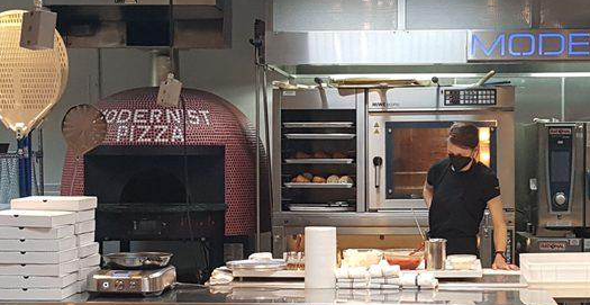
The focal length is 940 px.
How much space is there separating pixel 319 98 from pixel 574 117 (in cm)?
191

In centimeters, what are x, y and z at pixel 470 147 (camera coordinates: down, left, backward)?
(-3, -101, -542)

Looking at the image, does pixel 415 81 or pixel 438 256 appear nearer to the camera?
pixel 438 256

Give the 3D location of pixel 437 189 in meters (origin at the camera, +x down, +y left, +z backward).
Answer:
(0.22, -0.85, -5.55)

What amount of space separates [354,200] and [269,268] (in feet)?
6.34

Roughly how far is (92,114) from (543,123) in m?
2.89

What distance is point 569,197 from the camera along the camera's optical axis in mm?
5907

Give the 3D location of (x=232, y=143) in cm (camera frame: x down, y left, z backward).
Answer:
(-6, 42, -625)

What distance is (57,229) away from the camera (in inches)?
154

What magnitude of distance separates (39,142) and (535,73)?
11.9ft

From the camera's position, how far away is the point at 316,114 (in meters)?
6.19

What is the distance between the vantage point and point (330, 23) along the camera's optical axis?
251 inches

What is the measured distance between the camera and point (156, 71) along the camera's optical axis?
685 cm

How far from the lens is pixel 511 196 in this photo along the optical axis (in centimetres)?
604

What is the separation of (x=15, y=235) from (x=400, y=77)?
3.50m

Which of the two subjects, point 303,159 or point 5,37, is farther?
point 303,159

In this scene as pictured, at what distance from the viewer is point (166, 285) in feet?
13.6

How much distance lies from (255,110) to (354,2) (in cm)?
103

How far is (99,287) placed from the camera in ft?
13.2

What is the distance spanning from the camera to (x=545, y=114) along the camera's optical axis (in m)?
6.70

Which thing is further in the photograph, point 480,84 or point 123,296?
point 480,84
